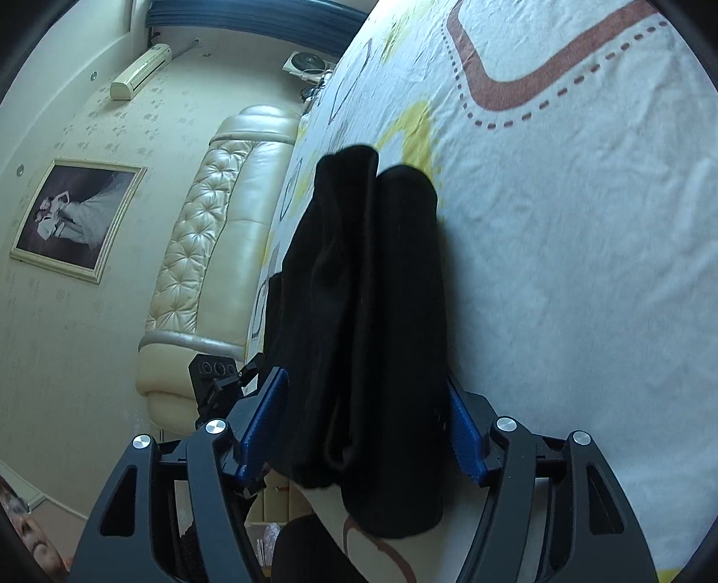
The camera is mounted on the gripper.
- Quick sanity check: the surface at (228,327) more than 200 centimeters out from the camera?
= Nope
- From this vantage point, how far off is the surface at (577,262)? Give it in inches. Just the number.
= 2.7
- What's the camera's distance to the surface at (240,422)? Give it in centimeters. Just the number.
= 7.8
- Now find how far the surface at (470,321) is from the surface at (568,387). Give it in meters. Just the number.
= 0.053
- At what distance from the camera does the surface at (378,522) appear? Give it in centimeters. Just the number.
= 8.3
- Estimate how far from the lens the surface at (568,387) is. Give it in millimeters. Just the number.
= 64
